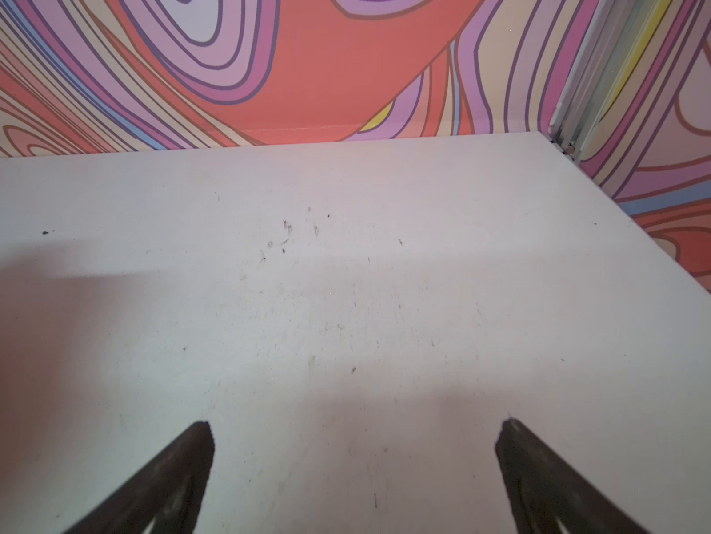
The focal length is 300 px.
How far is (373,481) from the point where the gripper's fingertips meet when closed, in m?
0.064

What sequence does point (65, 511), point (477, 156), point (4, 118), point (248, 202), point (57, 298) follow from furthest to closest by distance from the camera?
point (4, 118), point (477, 156), point (248, 202), point (57, 298), point (65, 511)

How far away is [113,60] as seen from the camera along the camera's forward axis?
34.7 centimetres

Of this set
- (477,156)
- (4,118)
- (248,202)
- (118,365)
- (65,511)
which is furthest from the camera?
(4,118)

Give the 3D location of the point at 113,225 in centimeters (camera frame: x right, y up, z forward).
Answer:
(-22.3, 3.6, 27.6)

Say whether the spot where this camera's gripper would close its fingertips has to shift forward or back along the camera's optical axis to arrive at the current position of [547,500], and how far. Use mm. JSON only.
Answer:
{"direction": "back", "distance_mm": 22}

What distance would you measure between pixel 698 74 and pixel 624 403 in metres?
0.294

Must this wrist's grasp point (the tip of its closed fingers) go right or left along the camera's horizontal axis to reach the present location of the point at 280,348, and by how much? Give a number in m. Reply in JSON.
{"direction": "left", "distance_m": 0.047}

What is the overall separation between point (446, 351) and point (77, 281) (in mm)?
276

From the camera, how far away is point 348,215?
0.276 meters

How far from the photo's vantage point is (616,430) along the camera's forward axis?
5.93 inches

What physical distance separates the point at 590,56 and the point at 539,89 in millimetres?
54

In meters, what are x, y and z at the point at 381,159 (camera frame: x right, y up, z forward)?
(0.029, 0.114, 0.339)

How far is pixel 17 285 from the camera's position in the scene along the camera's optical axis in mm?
230

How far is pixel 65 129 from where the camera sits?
1.289 feet

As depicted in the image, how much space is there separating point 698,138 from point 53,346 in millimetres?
527

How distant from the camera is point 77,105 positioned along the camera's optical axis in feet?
1.232

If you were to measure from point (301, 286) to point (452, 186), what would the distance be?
0.182m

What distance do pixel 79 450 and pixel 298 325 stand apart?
0.404 feet

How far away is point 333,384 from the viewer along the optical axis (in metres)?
0.171

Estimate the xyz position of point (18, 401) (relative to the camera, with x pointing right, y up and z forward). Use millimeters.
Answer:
(-190, -71, 169)

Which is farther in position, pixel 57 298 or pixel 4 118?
pixel 4 118

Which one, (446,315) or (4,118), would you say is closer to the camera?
(446,315)

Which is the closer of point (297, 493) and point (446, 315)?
point (297, 493)

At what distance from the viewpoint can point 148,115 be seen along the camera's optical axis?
1.264ft

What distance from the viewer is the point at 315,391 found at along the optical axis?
169mm

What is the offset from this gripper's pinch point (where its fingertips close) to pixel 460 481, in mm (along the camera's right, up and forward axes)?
(49, -43, 45)
